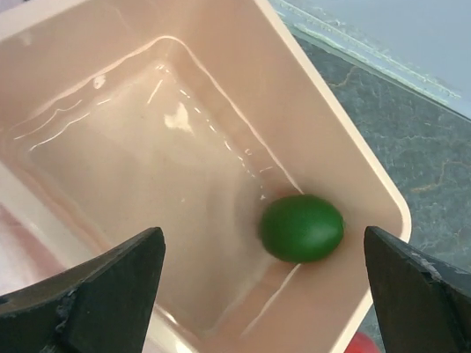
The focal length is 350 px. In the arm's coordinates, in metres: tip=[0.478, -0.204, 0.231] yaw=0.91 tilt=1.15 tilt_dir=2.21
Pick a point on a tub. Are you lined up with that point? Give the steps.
Tub: at (86, 32)
Spot straight below the gripper: (153, 248)
Offset right in the picture ≈ -0.074 m
Offset up in the picture ≈ 0.131 m
Picture right, in the arm's axes = (cos(yaw), sin(yaw)) = (cos(0.91), sin(0.91)) = (0.614, 0.790)
Picture up, in the arm's axes = (-sin(yaw), cos(yaw)) = (-0.790, 0.614)
Move = offset right · picture right + offset up · picture up = -0.074 · (0.614, 0.790) + 0.131 · (-0.790, 0.614) = (-0.149, 0.022) m
Goal = tip + move = (0.478, -0.204) + (-0.149, 0.022) = (0.329, -0.182) m
Distance to move = √((-0.149)² + 0.022²) = 0.151 m
Lined up (within 0.02 m)? 0.151 ≥ 0.02, so no
